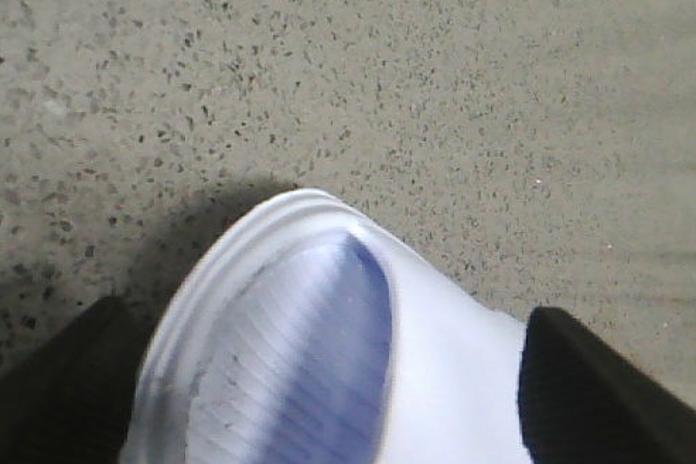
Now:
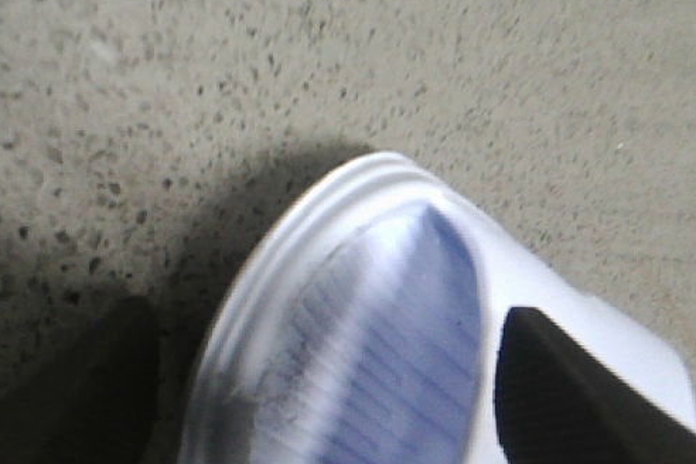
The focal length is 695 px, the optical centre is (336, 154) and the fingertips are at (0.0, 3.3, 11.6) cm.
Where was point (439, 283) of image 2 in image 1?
[364, 306]
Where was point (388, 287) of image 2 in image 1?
[315, 308]
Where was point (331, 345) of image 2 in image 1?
[262, 359]
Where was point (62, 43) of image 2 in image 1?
[18, 100]
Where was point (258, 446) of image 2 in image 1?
[195, 444]
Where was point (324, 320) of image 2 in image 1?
[254, 336]
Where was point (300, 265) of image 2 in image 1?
[228, 284]
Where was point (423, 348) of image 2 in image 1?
[350, 364]
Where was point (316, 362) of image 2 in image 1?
[248, 375]
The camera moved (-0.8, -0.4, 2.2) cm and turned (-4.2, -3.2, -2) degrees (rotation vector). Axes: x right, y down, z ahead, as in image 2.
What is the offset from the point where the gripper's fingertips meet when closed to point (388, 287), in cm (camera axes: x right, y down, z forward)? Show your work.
In image 1: (315, 308)
Lens distortion: small
Corrected for the turn = (315, 308) rotated by (4.2, 3.2, 2) degrees = (349, 255)
Disparity in x = 349 - 388 = -39 px
Pixels from centre = 349 - 336 = 13 px
Depth = (focal length · move right - pixels from centre · move ahead) / disparity = (695 · (-0.8) - 13 · 2.2) / (-39) = (-556 - 28.6) / (-39) = -584.6 / (-39) = 15.0 cm
Right of the camera = (x - centre x) · depth / focal length = (388 - 336) · 15.0 / 695 = 1.1 cm
Down from the camera = (y - centre y) · depth / focal length = (287 - 154) · 15.0 / 695 = 2.9 cm
Offset = (right, down, depth) - fingertips = (1.1, 2.9, 15.0) - (0.0, 3.3, 11.6) = (1.1, -0.4, 3.4) cm
Would closing now pinch that exact spot? no
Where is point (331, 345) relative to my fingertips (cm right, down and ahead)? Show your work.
In image 1: (262, 359)
Lens distortion: small
Corrected for the turn = (262, 359) rotated by (4.2, 3.2, 2) degrees = (296, 302)
Disparity in y = 302 - 345 = -43 px
Pixels from centre = 302 - 154 = 148 px
Depth = (focal length · move down - pixels from centre · move ahead) / disparity = (695 · (-0.4) - 148 · 2.2) / (-43) = (-278 - 325.6) / (-43) = -603.6 / (-43) = 14.0 cm
Right of the camera = (x - centre x) · depth / focal length = (331 - 336) · 14.0 / 695 = -0.1 cm
Down from the camera = (y - centre y) · depth / focal length = (345 - 154) · 14.0 / 695 = 3.8 cm
Offset = (right, down, depth) - fingertips = (-0.1, 3.8, 14.0) - (0.0, 3.3, 11.6) = (-0.1, 0.5, 2.4) cm
Would closing now pinch that exact spot? no
